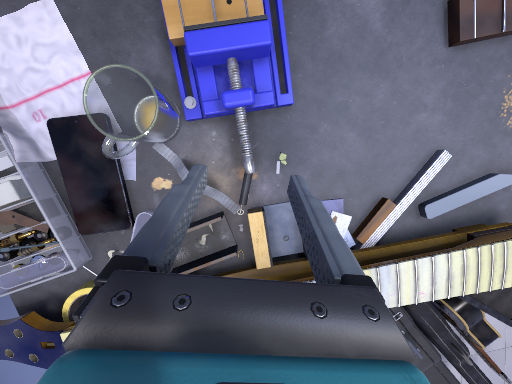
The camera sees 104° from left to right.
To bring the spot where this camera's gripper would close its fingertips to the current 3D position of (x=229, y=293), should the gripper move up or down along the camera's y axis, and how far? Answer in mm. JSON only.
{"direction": "down", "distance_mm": 39}

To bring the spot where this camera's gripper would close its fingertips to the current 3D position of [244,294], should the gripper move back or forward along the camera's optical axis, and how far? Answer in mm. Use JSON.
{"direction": "back", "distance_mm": 111}

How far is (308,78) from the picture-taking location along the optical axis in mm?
273

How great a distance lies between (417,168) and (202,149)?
1.044 feet

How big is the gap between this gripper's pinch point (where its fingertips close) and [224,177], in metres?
0.13

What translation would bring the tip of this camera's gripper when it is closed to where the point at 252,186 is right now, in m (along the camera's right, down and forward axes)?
(0.001, 0.003, 0.127)

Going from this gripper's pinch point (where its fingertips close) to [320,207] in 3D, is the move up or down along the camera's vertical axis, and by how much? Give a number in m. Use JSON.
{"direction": "down", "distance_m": 0.020}

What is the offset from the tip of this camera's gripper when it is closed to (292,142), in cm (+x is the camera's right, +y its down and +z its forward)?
(5.8, -5.9, 11.9)

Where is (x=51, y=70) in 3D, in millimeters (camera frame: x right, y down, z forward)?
(-258, -154, 255)

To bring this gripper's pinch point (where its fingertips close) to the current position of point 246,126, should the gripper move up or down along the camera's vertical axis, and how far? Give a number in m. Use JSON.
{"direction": "up", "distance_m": 0.070}

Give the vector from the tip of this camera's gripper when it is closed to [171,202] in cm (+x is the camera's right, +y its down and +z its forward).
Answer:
(-3.9, 1.6, -6.0)

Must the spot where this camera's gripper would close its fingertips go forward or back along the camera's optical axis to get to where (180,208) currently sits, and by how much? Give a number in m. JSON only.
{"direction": "back", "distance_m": 0.062}

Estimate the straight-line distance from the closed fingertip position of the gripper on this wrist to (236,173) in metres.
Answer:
0.12

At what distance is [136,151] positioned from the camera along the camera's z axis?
278mm

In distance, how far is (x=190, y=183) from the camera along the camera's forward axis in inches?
5.09

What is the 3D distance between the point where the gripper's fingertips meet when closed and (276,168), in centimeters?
12.8

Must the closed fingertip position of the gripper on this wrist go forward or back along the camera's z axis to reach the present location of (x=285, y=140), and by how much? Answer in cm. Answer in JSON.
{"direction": "forward", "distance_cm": 11.8}

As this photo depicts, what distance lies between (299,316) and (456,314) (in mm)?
1265

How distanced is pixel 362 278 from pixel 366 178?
0.26 metres

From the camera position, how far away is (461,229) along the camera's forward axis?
0.32m
